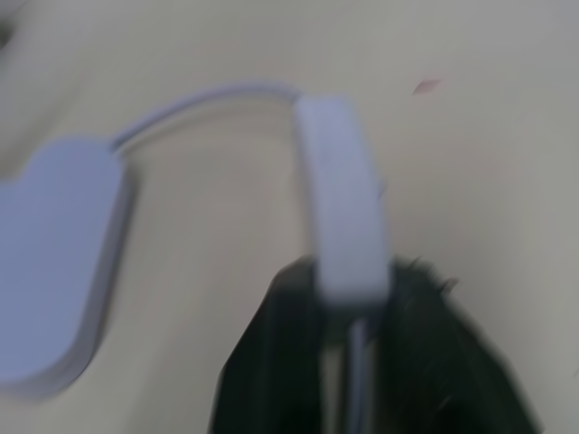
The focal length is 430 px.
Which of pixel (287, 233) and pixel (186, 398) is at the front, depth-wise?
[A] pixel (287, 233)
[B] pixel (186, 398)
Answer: B
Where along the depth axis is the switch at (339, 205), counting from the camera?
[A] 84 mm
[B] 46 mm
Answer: A
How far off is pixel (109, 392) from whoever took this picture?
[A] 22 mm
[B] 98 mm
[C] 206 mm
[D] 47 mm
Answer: B
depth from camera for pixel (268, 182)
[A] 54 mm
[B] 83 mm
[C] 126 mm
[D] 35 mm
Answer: C
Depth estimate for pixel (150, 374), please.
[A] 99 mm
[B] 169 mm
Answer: A
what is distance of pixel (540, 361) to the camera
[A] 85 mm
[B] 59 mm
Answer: A
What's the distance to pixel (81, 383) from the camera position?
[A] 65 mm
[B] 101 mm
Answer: B
